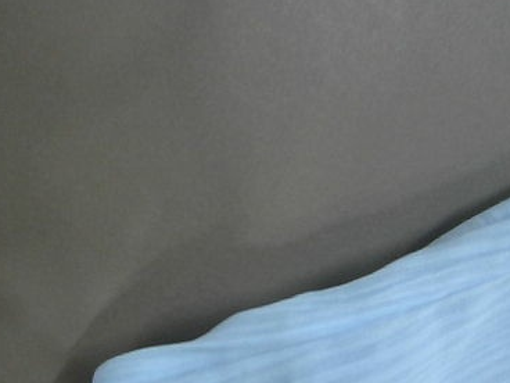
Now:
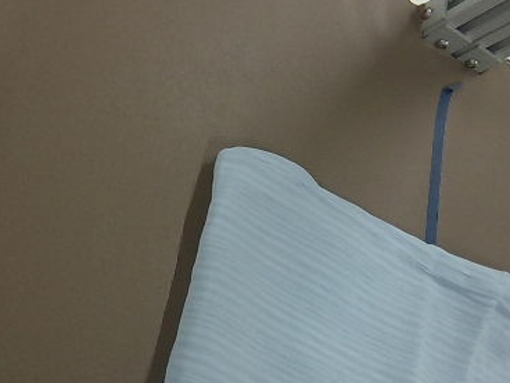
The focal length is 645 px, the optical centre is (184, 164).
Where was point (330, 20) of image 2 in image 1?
out of view
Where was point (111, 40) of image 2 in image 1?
out of view
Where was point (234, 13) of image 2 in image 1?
out of view
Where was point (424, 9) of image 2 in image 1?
out of view
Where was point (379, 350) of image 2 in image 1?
out of view
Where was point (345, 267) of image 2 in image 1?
out of view
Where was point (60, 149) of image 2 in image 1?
out of view
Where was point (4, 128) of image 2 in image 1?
out of view
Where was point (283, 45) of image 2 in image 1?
out of view
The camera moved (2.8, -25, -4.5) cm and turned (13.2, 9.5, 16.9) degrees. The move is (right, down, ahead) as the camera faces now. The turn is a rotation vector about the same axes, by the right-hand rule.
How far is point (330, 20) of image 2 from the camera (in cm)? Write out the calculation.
In image 1: out of view, so can't triangulate
Depth by eye: about 44.7 cm
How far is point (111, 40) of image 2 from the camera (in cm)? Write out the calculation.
In image 1: out of view, so can't triangulate
Depth by eye: about 35.6 cm
